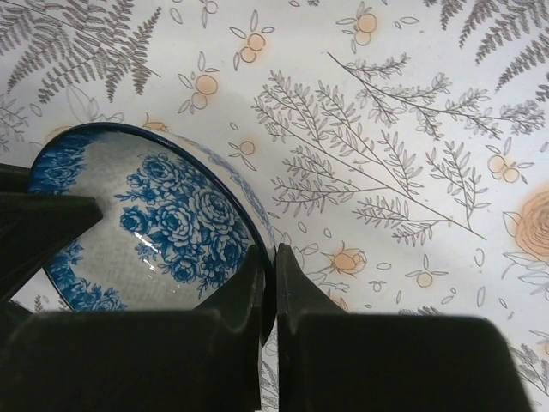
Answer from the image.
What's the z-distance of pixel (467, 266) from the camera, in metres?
0.20
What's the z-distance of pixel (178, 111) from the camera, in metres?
0.20
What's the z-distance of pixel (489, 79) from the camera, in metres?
0.18
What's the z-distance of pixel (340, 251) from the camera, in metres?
0.20
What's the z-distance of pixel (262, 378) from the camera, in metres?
0.22
